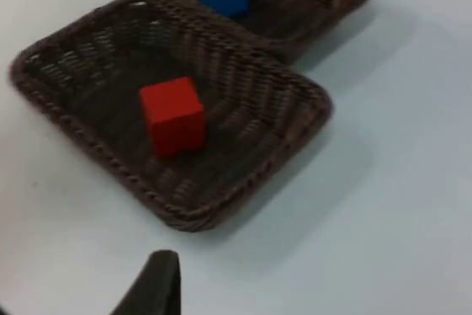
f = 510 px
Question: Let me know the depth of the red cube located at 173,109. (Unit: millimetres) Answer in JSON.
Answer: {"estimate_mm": 465}

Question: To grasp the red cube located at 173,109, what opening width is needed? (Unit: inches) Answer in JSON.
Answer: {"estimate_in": 2}

